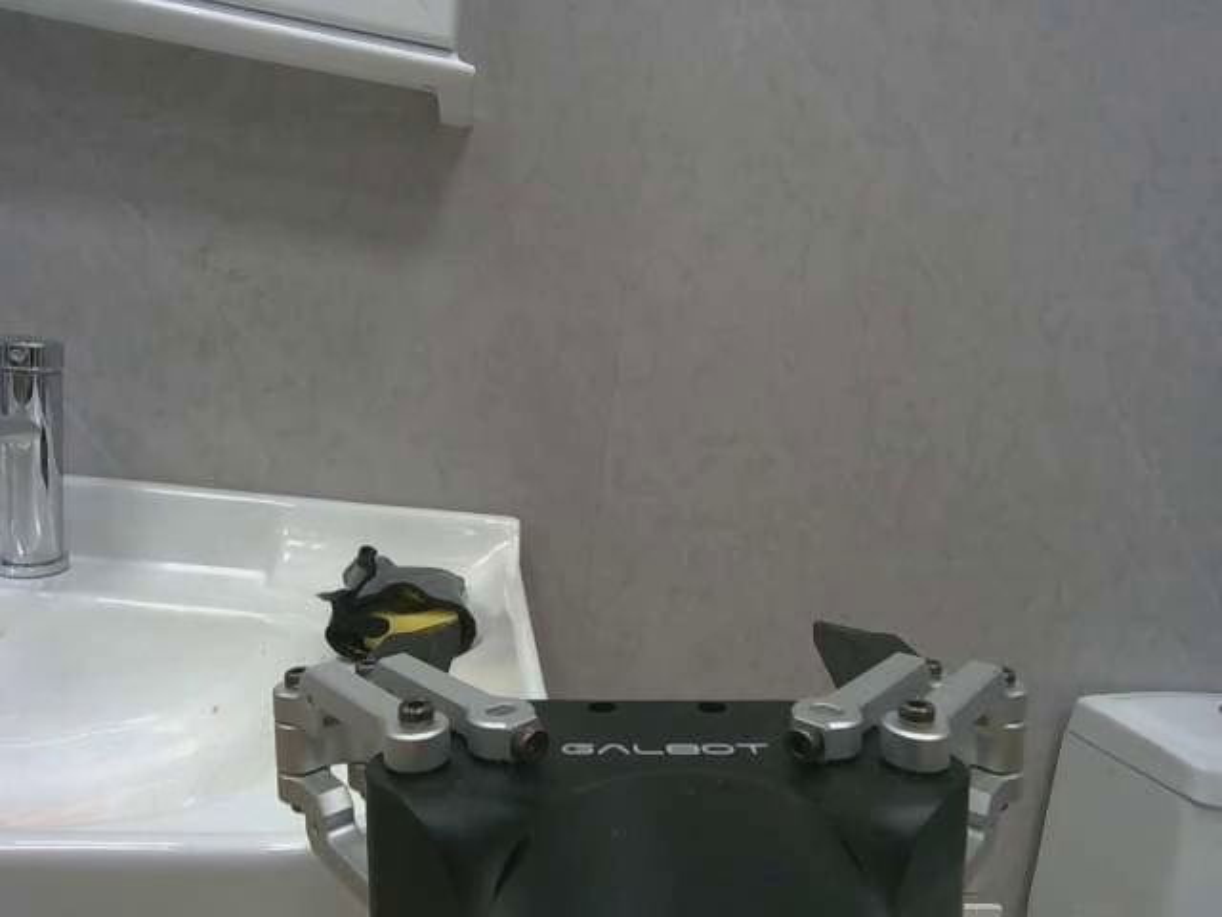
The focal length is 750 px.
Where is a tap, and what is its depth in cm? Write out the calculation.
Location: (31, 363)
Edge pixels: (34, 339), (34, 577)
Size in pixels = 577 - 339 = 238 px
Actual size ~ 19.5 cm
Depth = focal length * actual size / size in pixels = 750 * 19.5 / 238 = 61.4 cm
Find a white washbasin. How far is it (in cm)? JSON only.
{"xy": [142, 658], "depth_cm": 57.6}
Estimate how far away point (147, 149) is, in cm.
65.2
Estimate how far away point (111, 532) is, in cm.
66.2
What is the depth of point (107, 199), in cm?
65.2
